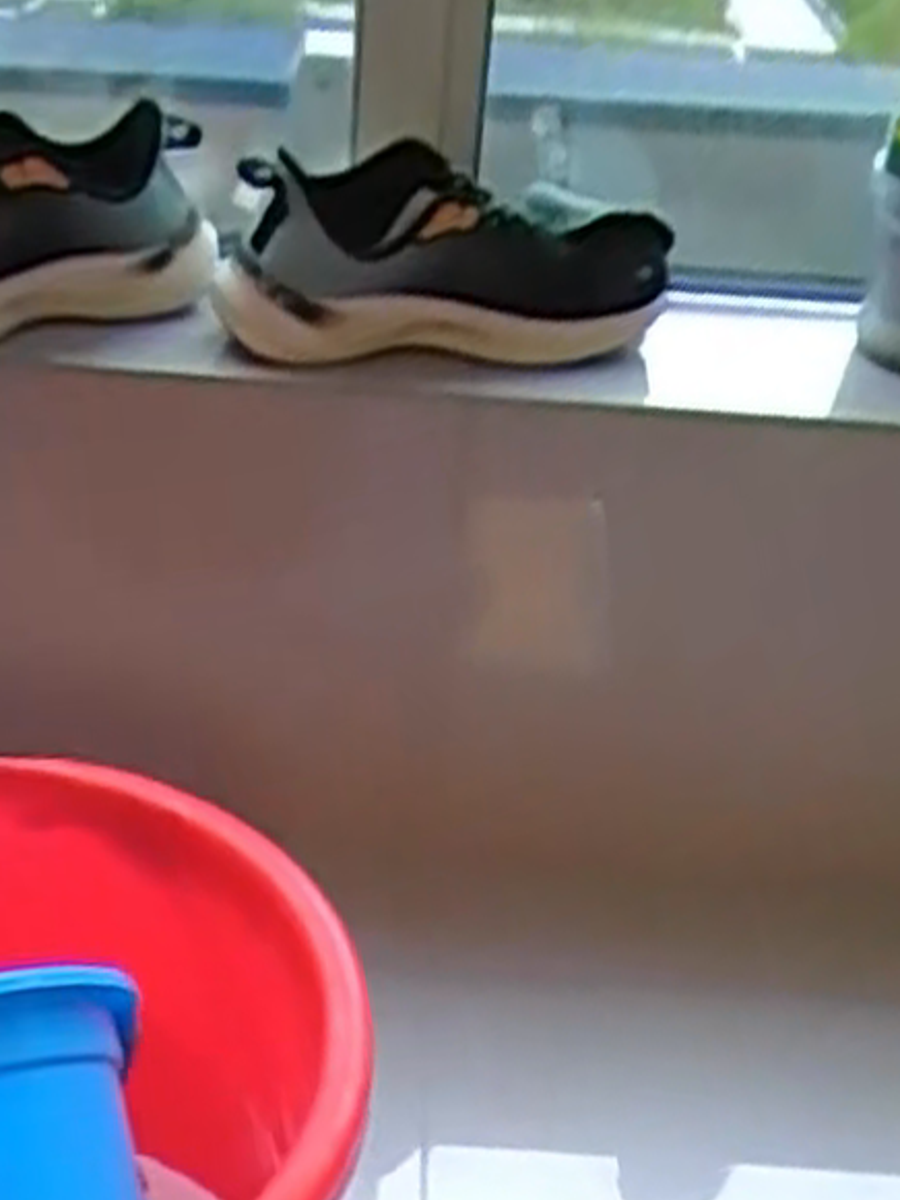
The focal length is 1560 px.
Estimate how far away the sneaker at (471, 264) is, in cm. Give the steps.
Opposite edges: (214, 273), (669, 273)
Real size across the view ≈ 28.1 cm
Apparent size = 669 - 214 = 455 px
Depth = focal length × real size / apparent size = 1560 × 28.1 / 455 = 96.3 cm
